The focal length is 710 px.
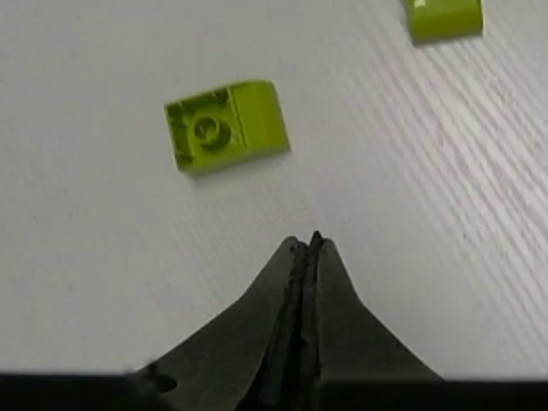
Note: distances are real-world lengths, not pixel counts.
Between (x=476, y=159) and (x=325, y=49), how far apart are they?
0.087 m

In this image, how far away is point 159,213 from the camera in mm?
342

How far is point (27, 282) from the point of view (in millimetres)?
357

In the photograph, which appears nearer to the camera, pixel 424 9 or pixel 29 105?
pixel 424 9

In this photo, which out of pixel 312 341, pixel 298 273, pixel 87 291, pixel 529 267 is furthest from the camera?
pixel 87 291

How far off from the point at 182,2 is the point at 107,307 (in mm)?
152

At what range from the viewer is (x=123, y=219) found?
34.6cm

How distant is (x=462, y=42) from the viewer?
31.1 cm

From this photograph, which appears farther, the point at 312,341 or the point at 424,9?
the point at 424,9

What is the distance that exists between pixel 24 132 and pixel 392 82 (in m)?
0.186

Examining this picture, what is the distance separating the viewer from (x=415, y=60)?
316 millimetres

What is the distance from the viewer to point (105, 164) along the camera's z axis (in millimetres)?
352

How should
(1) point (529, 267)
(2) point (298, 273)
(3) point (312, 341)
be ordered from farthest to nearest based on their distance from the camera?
(1) point (529, 267), (2) point (298, 273), (3) point (312, 341)

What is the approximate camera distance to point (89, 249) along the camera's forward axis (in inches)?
13.76

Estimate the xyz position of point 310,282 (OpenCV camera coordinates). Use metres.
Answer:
(0.006, 0.013, 0.118)

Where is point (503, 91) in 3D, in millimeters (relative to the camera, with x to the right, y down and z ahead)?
(102, -51, 304)

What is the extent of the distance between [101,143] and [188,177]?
0.049 m

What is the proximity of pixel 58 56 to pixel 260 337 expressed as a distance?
30.6 cm

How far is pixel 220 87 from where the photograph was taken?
1.034 ft

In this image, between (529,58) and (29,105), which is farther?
(29,105)

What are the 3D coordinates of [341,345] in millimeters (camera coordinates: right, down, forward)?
(9, 18, 90)

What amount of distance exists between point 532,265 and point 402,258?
56 mm

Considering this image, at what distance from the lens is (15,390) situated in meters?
0.035
